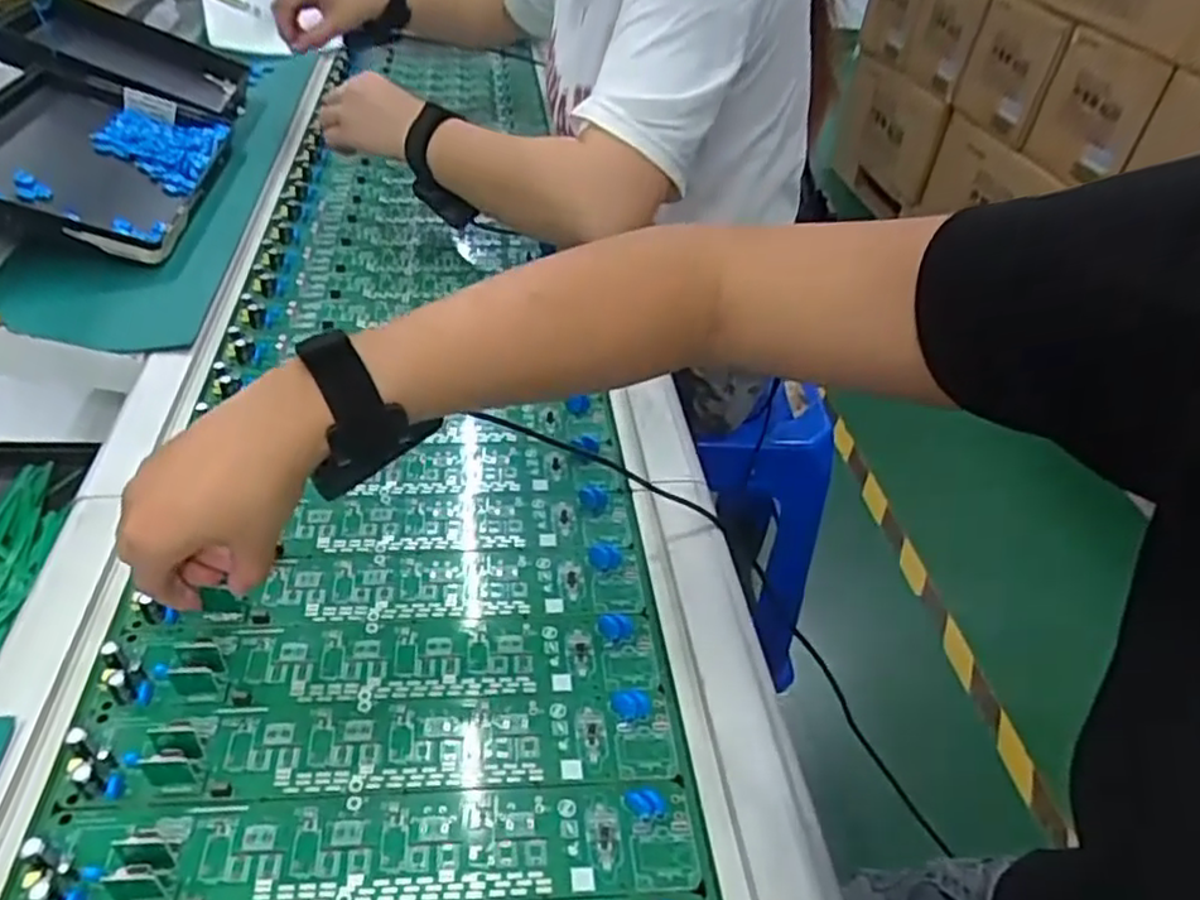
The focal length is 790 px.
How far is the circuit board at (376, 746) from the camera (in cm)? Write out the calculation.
Opposite edges: (66, 762), (675, 734)
Real span ≈ 28.7 cm
Span in the image = sqrt((675 - 66)^2 + (762 - 734)^2) = 610 px
Distance = focal length * real span / span in the image = 790 * 28.7 / 610 = 37.2 cm
